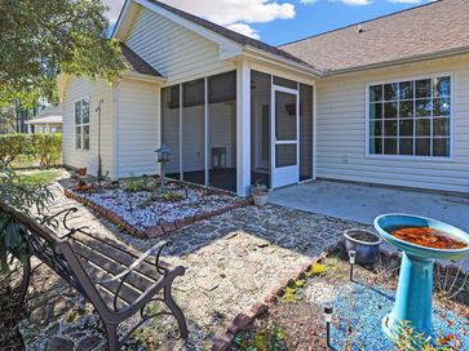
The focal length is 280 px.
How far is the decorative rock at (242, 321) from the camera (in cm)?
222.1
